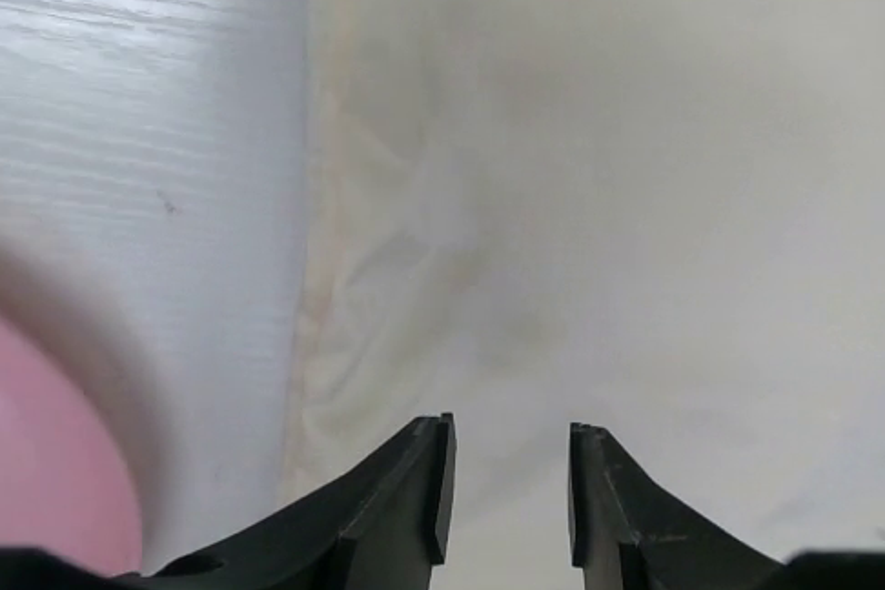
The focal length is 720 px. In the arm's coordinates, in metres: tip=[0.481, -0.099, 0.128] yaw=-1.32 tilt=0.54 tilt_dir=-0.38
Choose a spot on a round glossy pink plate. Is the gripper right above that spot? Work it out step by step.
Round glossy pink plate: pixel (39, 468)
Spot straight below the gripper: (416, 279)
Gap right in the picture ≈ -0.125 m
Gap up in the picture ≈ -0.052 m
Picture right, in the arm's axes = (cos(yaw), sin(yaw)) = (cos(-1.32), sin(-1.32)) = (0.248, -0.969)
Picture up, in the arm's axes = (-sin(yaw), cos(yaw)) = (0.969, 0.248)
Move = gap right × picture right + gap up × picture up = -0.125 × (0.248, -0.969) + (-0.052) × (0.969, 0.248) = (-0.081, 0.108) m
New position = tip + move = (0.481, -0.099) + (-0.081, 0.108) = (0.400, 0.009) m
Distance to move = √((-0.081)² + 0.108²) = 0.135 m
Lined up (within 0.02 m)? 0.135 ≥ 0.02, so no
